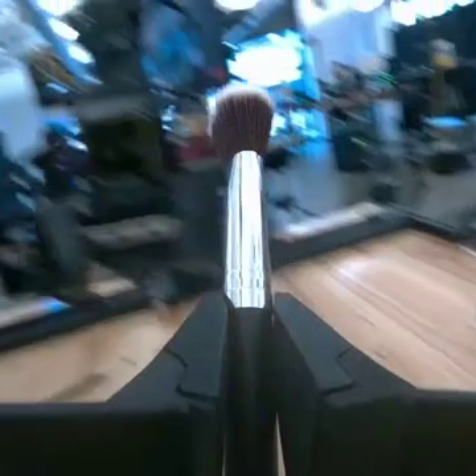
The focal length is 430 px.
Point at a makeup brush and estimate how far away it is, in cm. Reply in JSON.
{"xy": [245, 110], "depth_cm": 12.4}
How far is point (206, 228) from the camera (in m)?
0.260
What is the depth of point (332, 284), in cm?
56.6
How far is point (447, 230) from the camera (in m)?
0.605
